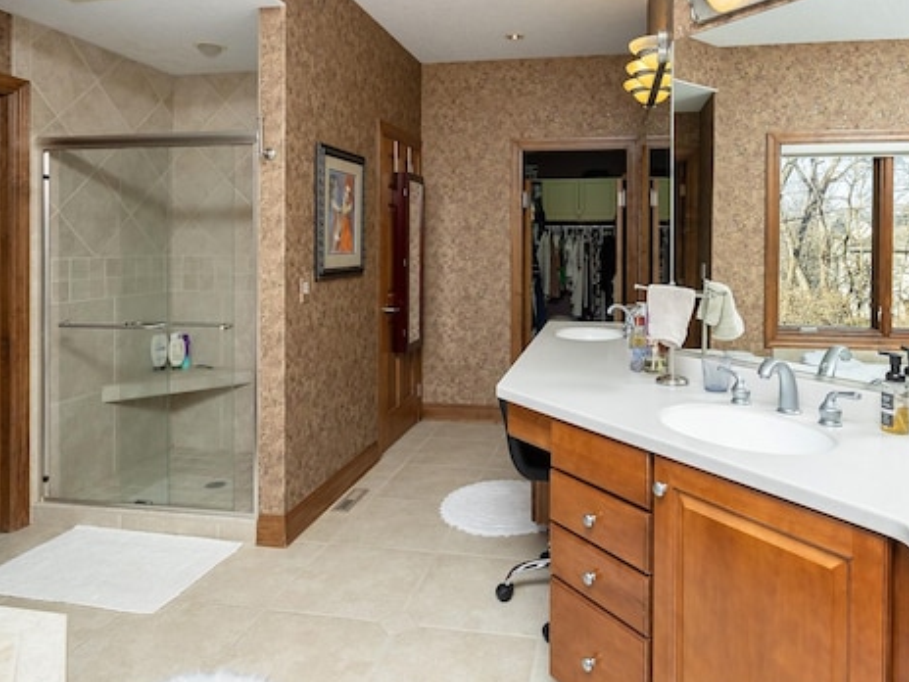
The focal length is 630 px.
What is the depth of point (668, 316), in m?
2.068
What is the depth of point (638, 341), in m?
2.365
